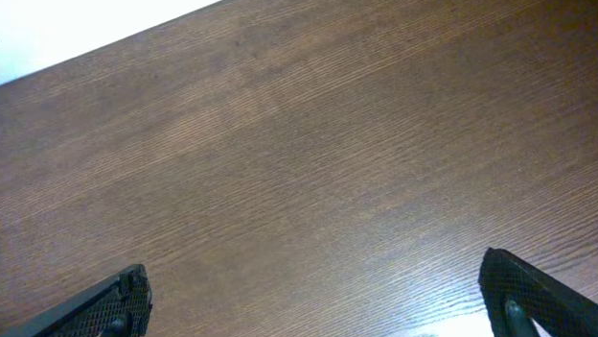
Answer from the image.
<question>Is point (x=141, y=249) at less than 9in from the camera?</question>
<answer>No</answer>
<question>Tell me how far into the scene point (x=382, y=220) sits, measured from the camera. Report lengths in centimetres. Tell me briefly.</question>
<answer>Along the camera's viewing axis, point (x=382, y=220) is 32.1cm out.</answer>
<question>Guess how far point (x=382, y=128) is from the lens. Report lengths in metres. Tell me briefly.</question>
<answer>Point (x=382, y=128) is at a depth of 0.336m.</answer>
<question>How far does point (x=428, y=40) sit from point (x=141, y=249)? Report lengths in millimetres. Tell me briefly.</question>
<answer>A straight line from point (x=141, y=249) to point (x=428, y=40) would be 384mm long.</answer>
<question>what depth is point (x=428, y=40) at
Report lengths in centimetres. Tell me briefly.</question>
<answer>From the lens, point (x=428, y=40) is about 35.2cm away.</answer>
